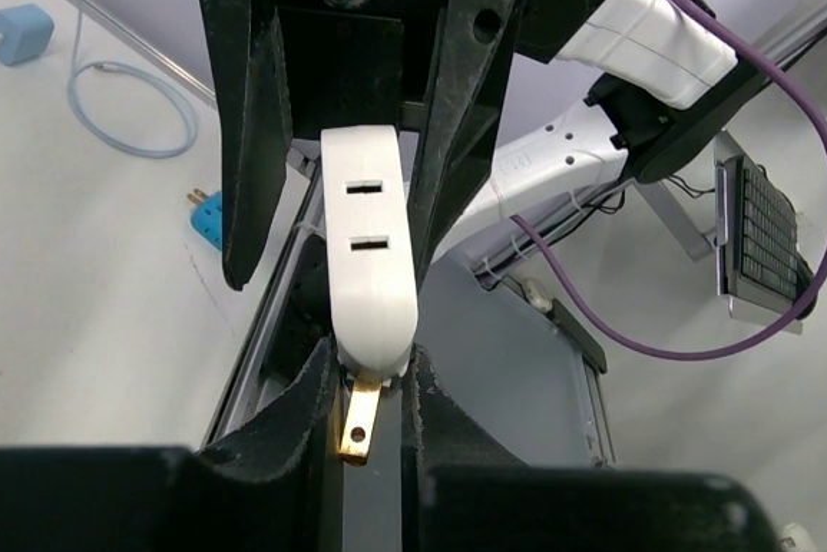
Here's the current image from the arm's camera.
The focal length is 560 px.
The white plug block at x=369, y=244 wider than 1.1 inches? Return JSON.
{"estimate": false}

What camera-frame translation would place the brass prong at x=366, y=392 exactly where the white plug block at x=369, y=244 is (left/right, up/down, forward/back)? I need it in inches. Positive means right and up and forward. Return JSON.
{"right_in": 0.0, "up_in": 1.1, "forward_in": 0.1}

